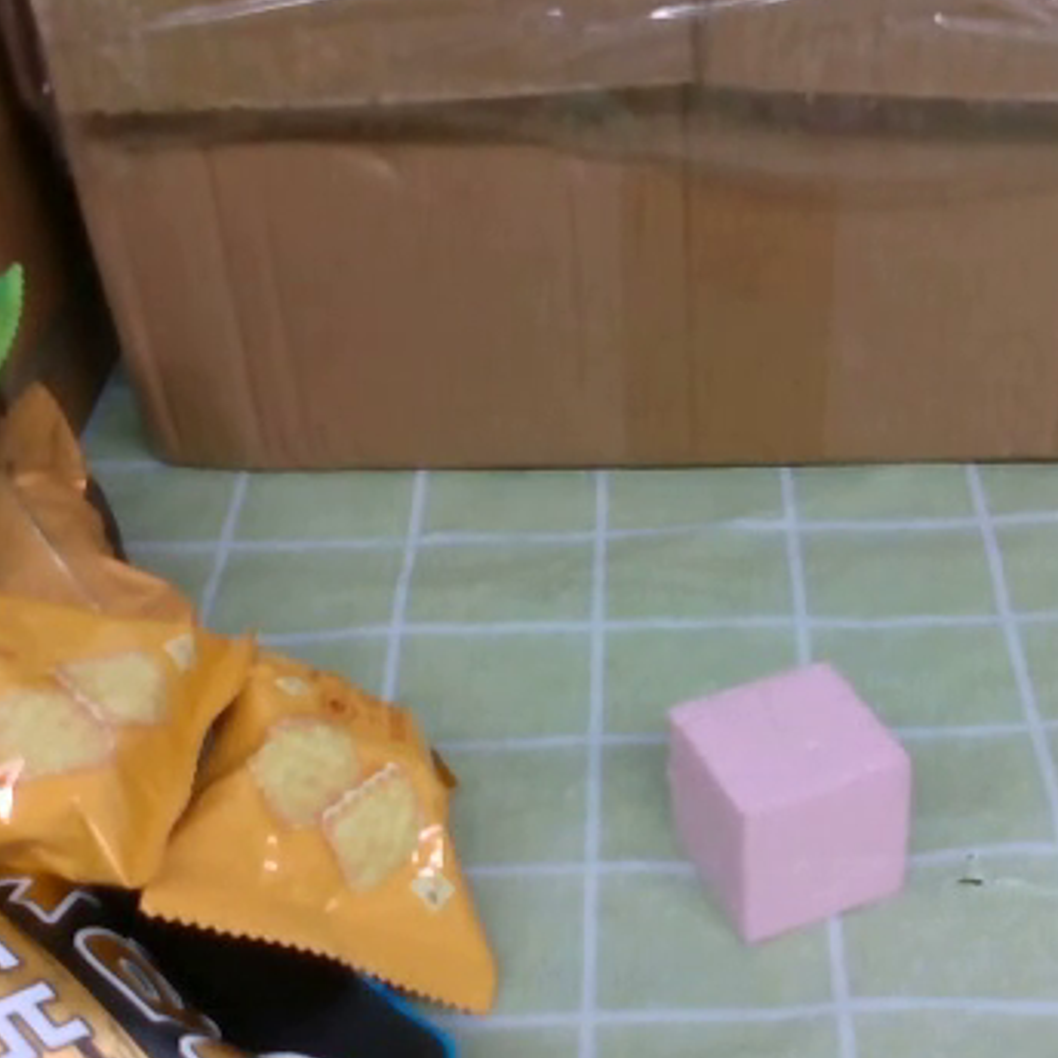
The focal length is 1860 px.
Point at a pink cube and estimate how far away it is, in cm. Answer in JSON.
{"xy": [788, 779], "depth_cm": 34.6}
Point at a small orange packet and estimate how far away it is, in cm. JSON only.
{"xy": [312, 847], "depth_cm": 33.7}
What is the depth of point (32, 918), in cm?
32.2
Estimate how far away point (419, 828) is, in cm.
34.9
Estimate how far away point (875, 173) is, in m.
0.423
